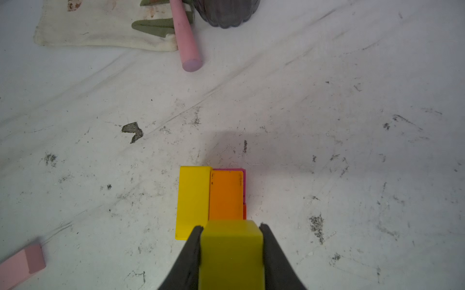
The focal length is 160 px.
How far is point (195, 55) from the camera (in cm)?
21.4
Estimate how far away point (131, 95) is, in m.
0.235
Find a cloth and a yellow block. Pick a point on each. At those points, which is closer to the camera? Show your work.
Cloth: pixel (76, 22), depth ≈ 26.0 cm
Yellow block: pixel (194, 175), depth ≈ 14.7 cm
Compare the depths: 14.7 < 26.0
Closer: yellow block
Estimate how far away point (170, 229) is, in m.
0.195
